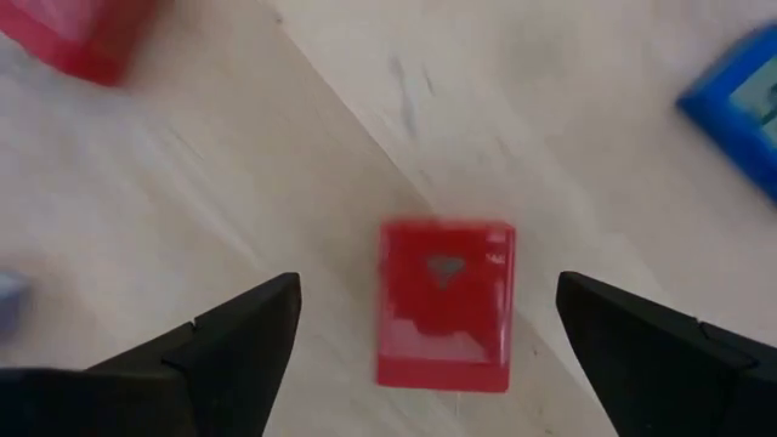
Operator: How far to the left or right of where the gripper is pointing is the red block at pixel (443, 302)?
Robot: 7 mm right
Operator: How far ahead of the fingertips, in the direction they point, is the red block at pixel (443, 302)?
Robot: About 16 mm
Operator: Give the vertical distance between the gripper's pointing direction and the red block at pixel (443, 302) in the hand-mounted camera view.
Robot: 16 mm down
